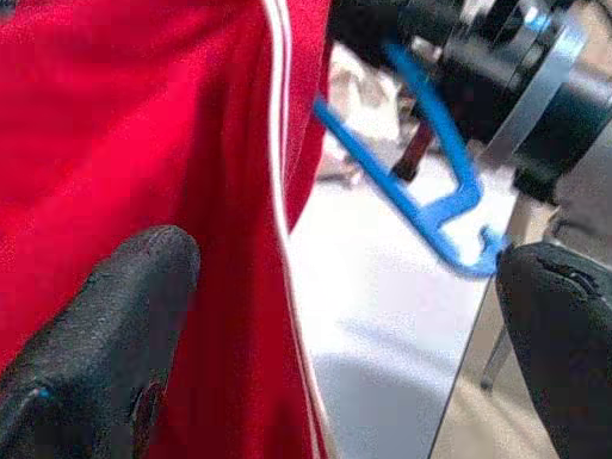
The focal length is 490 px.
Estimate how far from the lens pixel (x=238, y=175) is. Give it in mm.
139
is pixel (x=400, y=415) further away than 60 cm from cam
no
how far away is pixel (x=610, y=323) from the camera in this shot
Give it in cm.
6.8
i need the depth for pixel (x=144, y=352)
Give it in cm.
7.2
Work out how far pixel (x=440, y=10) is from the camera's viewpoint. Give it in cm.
18.0
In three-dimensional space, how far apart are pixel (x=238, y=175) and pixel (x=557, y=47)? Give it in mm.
119
